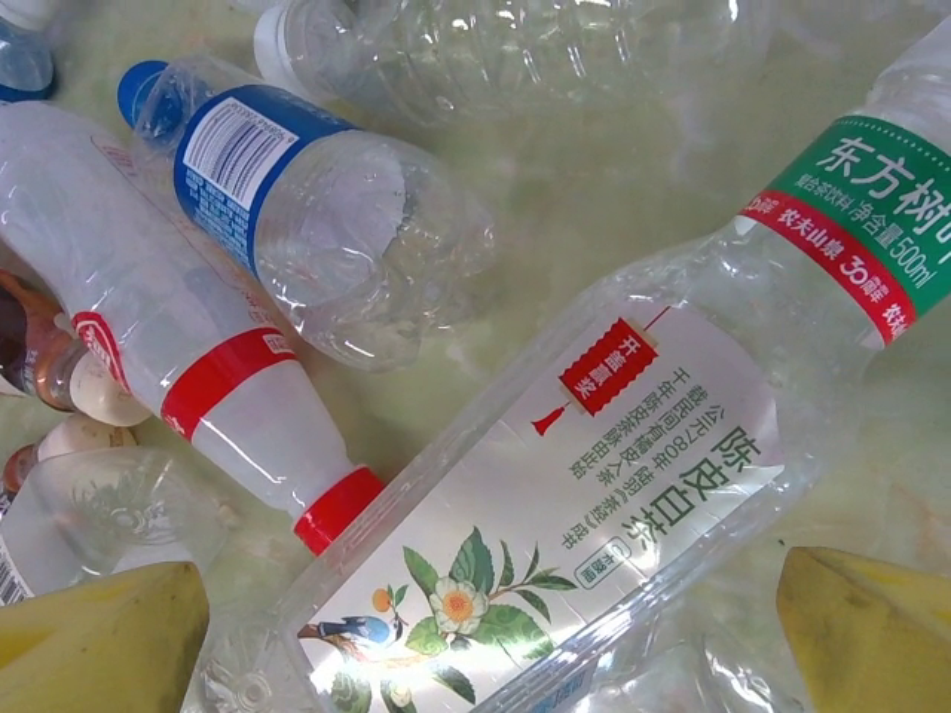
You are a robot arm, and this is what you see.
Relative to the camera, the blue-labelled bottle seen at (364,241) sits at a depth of 5.9 in.
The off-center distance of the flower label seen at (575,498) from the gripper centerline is 0.7 in to the right.
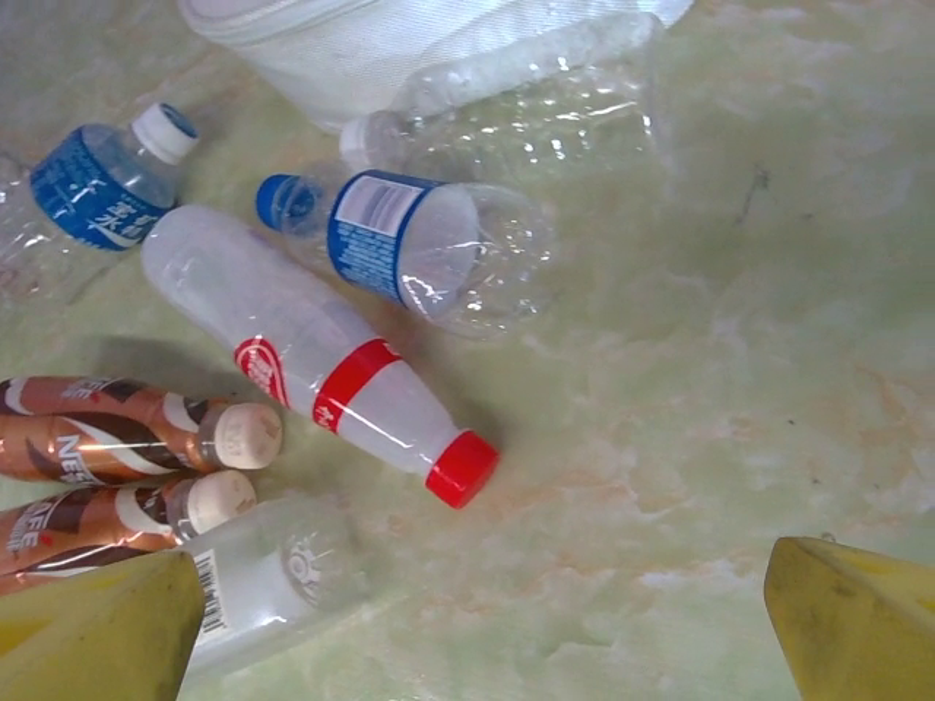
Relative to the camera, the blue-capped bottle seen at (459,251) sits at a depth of 8.7 in.
